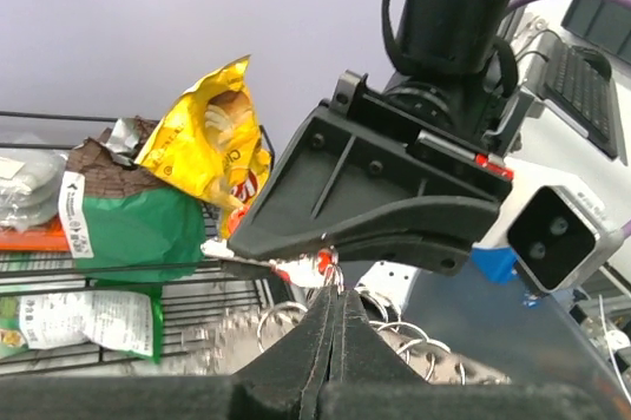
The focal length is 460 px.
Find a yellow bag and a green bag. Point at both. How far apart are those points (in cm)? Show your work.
Yellow bag: pixel (205, 150), depth ≈ 47.5 cm
Green bag: pixel (124, 218), depth ≈ 44.6 cm
Offset across the image ≈ 10.0 cm
Depth offset = 47.5 − 44.6 = 2.9 cm
Total distance = √(offset across the image² + depth offset²) = √(10.0² + 2.9²) = 10.4 cm
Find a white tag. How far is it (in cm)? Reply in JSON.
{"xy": [71, 192], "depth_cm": 41.9}
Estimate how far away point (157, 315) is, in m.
0.576
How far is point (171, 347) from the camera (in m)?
0.614
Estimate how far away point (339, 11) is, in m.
0.607
